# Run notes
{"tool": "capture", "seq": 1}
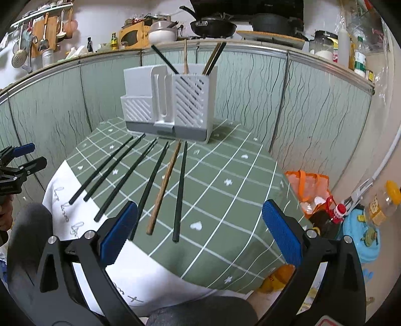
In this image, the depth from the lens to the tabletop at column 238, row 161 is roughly thirty-two centimetres.
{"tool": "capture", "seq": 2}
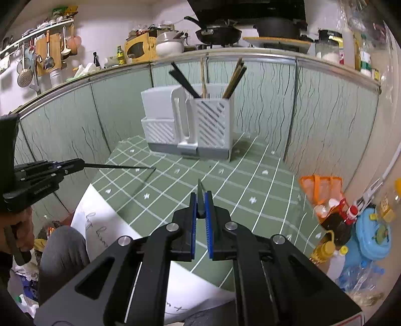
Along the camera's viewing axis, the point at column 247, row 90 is sixty-five centimetres out.
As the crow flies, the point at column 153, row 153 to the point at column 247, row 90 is fifty-two centimetres.
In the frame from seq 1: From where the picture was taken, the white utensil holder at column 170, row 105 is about thirty-three centimetres away.
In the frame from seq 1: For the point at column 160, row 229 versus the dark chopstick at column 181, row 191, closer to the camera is the point at column 160, row 229.
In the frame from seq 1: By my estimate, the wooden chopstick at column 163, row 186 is twenty-five centimetres from the camera.
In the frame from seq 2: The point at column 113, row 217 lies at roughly twenty-six centimetres from the camera.
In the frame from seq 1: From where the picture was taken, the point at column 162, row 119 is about thirty-seven centimetres away.
